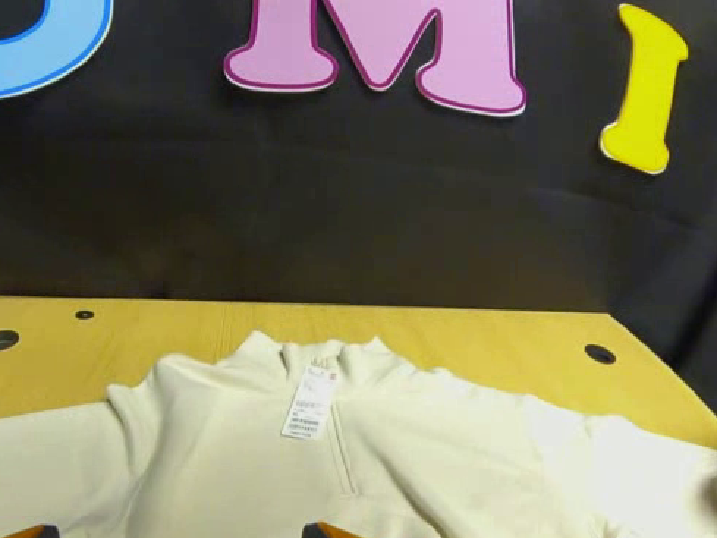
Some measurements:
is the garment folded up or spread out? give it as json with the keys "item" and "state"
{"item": "garment", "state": "spread out"}
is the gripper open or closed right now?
looks open, though only the tips show
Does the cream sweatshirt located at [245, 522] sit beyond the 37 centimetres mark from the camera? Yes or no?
no
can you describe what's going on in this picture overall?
a cream long-sleeved top with a white tag near its collar is laid out on a light wooden surface with dark round spots. behind it is a black backdrop with big colorful letters, including a pink m and a yellow i. small bits of orange and black show at the bottom edge.
